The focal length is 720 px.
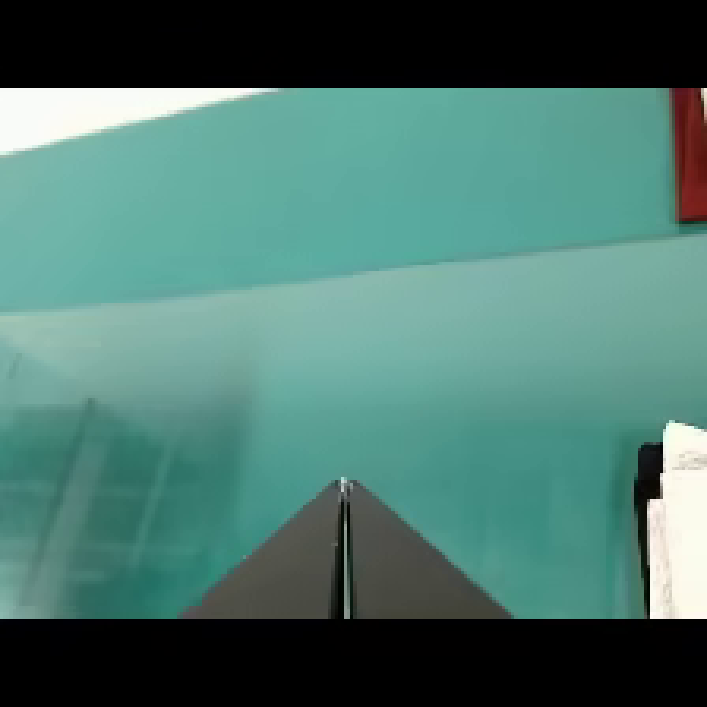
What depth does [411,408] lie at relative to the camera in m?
0.622

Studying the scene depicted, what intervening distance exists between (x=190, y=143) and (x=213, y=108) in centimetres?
5.8

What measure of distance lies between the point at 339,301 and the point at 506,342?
174 millimetres

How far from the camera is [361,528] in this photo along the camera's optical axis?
137mm

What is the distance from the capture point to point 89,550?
69.1cm

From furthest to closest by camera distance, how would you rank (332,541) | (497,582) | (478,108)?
(478,108) > (497,582) > (332,541)

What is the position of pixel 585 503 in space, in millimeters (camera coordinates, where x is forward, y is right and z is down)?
(529, 204, 81)

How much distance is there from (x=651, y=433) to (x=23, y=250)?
775 mm

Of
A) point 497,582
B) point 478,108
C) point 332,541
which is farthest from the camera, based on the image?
point 478,108

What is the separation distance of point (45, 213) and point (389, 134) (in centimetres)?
47.8

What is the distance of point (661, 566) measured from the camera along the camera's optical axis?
480mm

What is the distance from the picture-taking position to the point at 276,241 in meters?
0.761

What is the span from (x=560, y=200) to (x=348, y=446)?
287 mm

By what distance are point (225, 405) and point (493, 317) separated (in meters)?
0.266

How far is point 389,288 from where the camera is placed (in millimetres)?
690

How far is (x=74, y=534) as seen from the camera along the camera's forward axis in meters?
0.707

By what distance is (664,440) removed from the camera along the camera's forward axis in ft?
1.685

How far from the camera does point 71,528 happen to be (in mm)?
713

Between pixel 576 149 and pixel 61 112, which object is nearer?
pixel 576 149

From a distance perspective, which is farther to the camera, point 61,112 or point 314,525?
point 61,112

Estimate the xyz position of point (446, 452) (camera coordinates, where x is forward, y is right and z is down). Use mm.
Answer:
(591, 114, 49)

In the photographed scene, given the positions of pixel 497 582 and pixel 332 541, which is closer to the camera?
pixel 332 541

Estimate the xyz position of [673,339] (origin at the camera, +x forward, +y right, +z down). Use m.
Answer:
(0.552, 0.279, -0.041)
